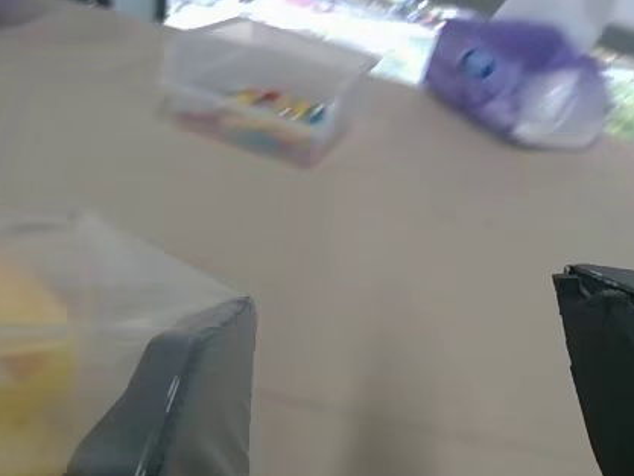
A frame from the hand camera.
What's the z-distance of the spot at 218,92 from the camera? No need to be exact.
35 centimetres.

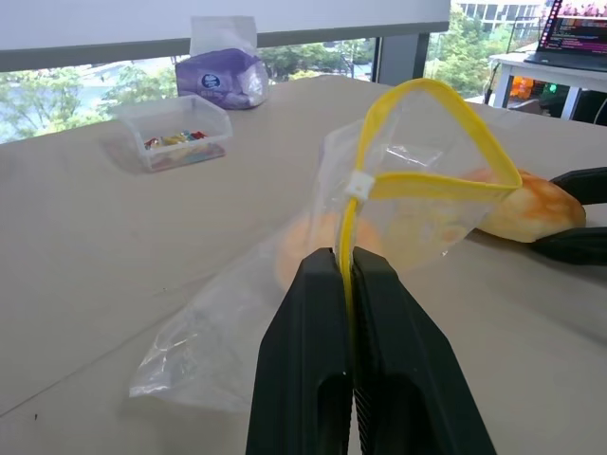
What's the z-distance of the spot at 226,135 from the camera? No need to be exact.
40 centimetres.

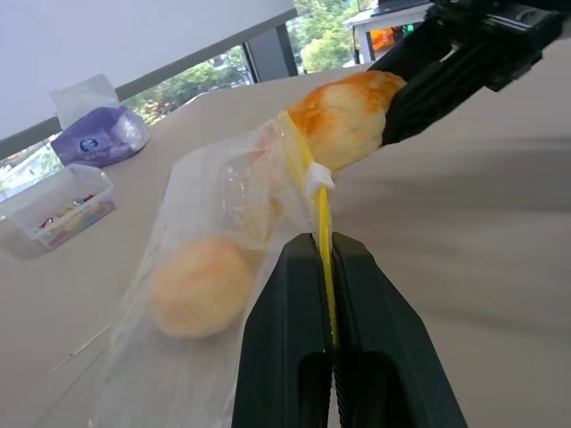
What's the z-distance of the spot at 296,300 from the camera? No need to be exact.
7 centimetres.

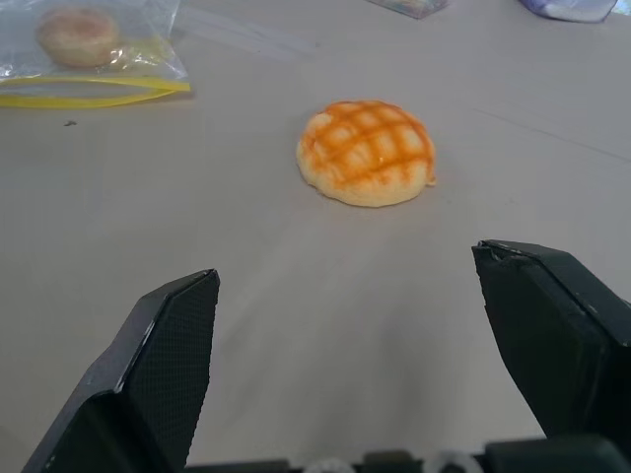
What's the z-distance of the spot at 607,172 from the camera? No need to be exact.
30 centimetres.

